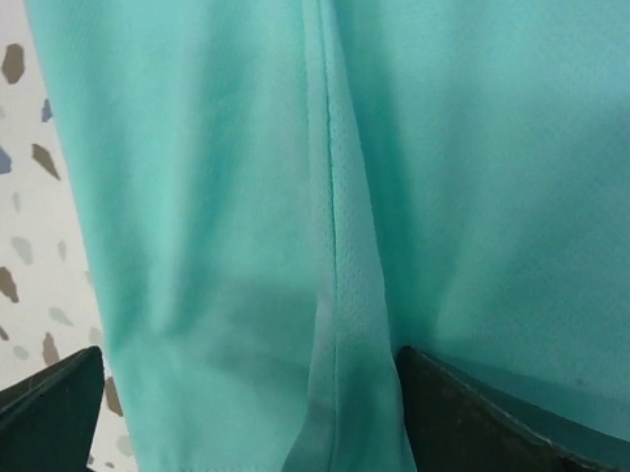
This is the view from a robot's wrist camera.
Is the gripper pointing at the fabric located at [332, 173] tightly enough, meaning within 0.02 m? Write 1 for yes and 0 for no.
0

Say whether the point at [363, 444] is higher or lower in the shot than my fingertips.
In the shot, the point at [363, 444] appears lower than the fingertips.

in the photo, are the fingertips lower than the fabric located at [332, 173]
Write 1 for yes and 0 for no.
1.

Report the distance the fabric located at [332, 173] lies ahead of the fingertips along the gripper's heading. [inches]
1.0 in along the approach axis.

